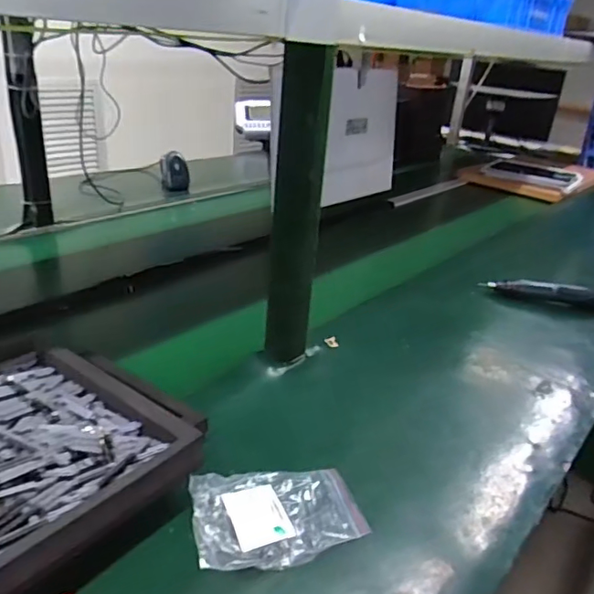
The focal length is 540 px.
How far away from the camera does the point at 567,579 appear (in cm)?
129.5

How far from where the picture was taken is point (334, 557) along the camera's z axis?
475 millimetres

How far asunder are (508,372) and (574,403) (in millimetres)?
95

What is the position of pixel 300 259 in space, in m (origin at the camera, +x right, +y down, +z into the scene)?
(0.004, -0.047, 0.684)

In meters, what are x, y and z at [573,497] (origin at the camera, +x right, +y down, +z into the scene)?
(0.773, 0.561, 1.502)

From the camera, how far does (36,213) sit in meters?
1.097

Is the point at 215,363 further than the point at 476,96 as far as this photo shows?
No

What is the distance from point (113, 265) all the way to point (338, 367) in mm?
798

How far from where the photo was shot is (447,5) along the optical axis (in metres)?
1.068

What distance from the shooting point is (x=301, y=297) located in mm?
711

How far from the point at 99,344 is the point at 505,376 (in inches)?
27.22

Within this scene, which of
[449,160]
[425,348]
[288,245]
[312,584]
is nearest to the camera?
[312,584]

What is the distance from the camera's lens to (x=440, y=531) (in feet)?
1.756

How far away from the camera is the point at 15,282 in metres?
1.096

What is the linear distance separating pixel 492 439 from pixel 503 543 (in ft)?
0.499

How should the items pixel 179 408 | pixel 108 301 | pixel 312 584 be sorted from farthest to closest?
pixel 108 301
pixel 179 408
pixel 312 584

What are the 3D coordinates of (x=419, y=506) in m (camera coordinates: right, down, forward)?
(0.125, 0.213, 0.544)

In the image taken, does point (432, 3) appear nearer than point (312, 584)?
No

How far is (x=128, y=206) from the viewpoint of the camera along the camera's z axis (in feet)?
5.053

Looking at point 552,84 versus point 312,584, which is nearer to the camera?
point 312,584

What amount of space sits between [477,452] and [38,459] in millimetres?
475

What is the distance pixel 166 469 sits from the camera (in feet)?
1.564

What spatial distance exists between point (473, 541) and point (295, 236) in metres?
0.387
